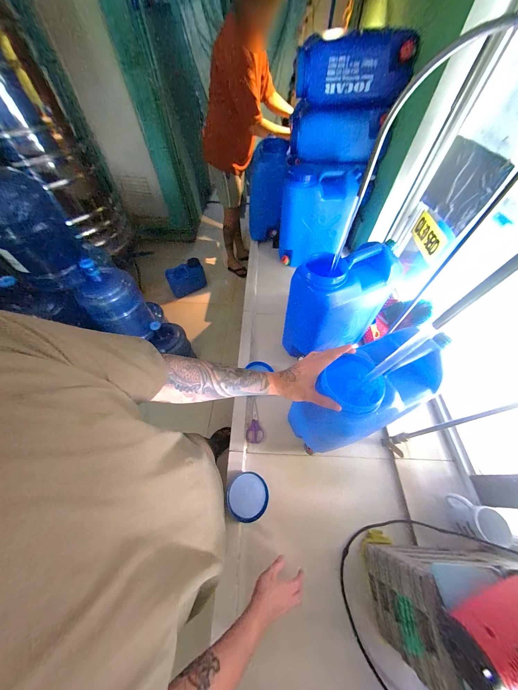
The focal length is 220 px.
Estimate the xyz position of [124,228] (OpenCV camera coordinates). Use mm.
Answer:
(-1031, -897, 1698)

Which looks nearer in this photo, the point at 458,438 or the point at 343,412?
the point at 343,412

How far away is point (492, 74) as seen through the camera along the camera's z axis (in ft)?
2.139

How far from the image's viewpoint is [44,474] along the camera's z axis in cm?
15.6

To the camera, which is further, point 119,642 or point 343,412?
point 343,412

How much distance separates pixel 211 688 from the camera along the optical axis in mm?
311

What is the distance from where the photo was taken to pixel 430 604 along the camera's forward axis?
0.354m

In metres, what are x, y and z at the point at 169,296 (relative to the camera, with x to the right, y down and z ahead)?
(-0.818, -0.441, 2.014)

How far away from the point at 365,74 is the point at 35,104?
161.1 cm

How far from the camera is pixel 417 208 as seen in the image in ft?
3.174

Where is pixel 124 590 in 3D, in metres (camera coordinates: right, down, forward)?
(-0.105, 0.192, 0.172)

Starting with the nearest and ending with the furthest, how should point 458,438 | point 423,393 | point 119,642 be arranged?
point 119,642, point 423,393, point 458,438

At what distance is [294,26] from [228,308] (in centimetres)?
215.8

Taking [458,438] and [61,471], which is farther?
[458,438]

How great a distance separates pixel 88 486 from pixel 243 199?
221.1 centimetres

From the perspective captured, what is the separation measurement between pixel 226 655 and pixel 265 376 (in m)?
0.444

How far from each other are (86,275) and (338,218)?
1.142m

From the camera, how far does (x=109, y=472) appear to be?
20.0 cm

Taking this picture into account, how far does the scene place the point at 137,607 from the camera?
17.5cm

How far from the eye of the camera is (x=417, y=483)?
2.255 feet

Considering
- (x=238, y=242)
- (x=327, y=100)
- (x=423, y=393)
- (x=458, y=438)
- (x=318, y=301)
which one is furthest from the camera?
(x=238, y=242)

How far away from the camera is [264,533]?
0.621 meters

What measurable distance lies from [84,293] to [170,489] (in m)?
1.004
